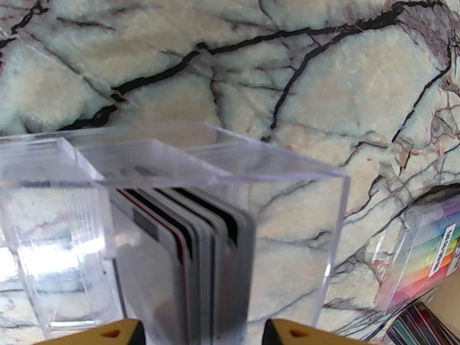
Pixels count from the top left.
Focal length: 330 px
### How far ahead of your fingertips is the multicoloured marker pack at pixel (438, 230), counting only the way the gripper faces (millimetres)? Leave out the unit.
88

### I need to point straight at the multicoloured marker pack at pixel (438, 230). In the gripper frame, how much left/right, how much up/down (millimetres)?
right: 180, down: 64

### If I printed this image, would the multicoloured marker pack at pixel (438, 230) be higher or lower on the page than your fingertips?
higher

